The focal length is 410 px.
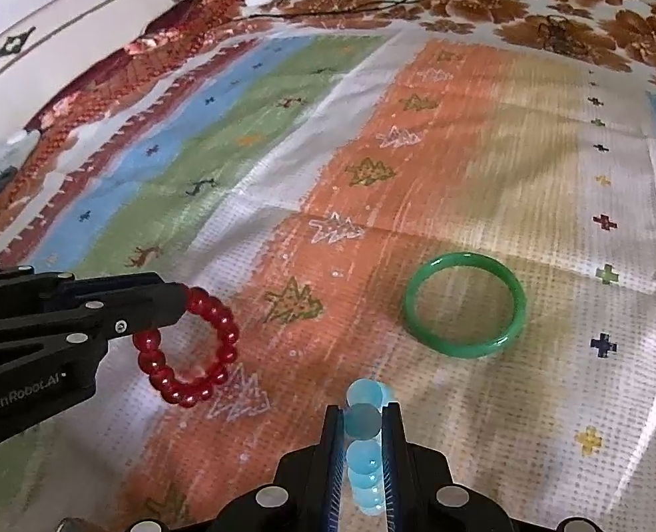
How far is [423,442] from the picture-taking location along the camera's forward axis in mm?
182

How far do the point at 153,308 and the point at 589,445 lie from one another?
21.1 centimetres

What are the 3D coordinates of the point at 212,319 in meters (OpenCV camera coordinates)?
(-0.053, 0.023, 0.181)

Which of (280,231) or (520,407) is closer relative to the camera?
(520,407)

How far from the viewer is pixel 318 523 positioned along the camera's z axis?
6.6 cm

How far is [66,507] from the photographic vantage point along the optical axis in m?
0.177

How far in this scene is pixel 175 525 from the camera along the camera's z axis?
0.171m

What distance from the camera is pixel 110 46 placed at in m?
0.810

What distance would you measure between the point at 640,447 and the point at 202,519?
232 mm

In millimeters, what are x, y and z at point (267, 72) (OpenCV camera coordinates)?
(-88, -271, 522)

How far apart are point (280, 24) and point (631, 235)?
698mm

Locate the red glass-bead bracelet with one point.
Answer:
[190, 345]

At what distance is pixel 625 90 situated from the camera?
39.6cm

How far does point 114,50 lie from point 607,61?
1001 millimetres

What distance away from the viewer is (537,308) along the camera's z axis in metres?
0.218

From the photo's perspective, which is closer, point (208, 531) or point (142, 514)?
point (208, 531)

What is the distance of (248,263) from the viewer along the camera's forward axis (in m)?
0.283

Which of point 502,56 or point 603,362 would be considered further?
point 502,56
